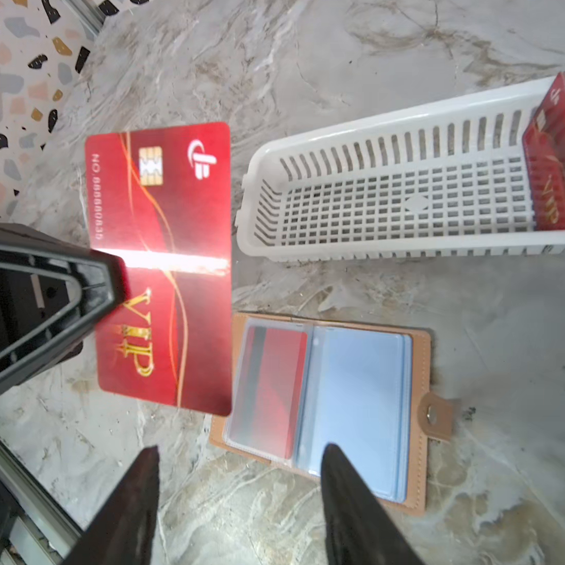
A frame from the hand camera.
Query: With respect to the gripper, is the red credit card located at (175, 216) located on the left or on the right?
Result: Left!
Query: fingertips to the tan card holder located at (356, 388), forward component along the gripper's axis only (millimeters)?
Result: 119 mm along the approach axis.
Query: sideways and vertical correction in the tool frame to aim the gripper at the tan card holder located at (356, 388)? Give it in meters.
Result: Go 0.080 m right and 0.090 m down.
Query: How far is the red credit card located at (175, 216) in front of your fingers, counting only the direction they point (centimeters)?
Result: 4.4 cm ahead.
